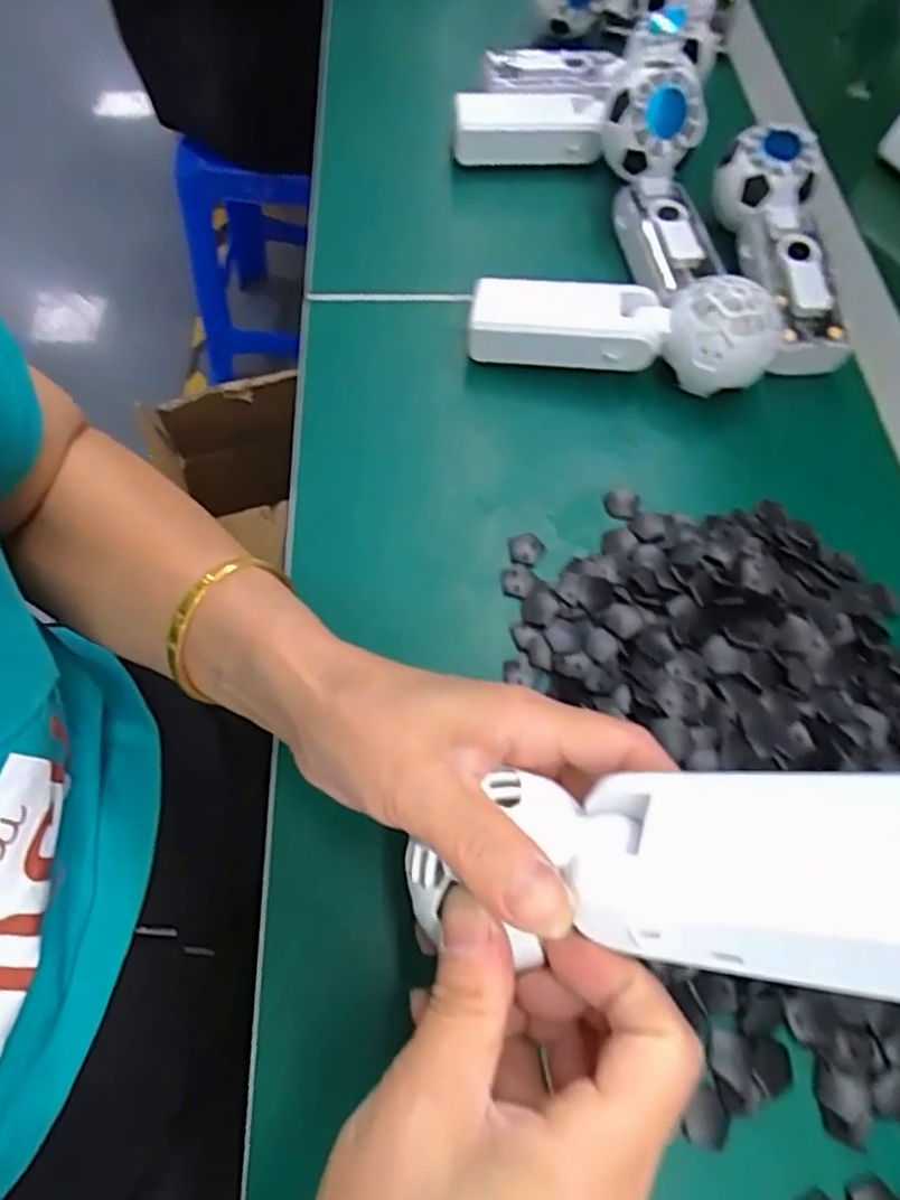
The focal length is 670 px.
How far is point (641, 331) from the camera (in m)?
0.360
